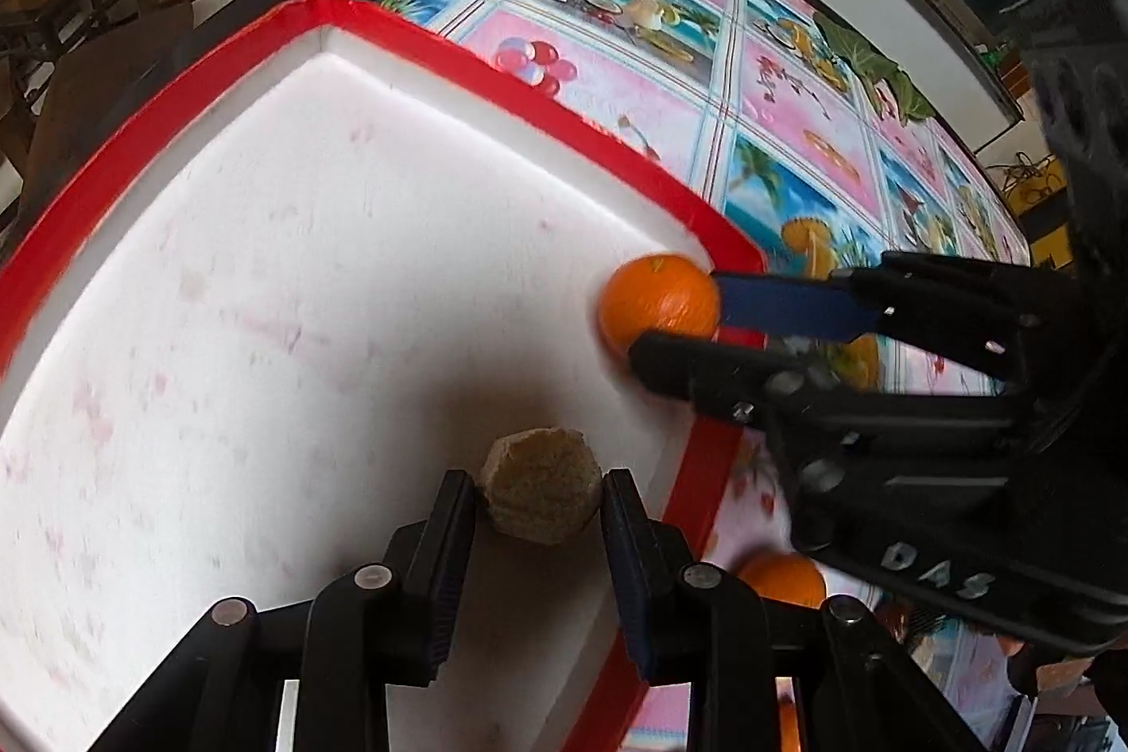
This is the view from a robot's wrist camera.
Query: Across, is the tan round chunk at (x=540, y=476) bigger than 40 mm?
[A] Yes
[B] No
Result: B
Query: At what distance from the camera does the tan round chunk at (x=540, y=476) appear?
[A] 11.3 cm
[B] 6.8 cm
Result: A
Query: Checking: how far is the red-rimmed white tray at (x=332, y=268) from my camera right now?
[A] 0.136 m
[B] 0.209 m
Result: A
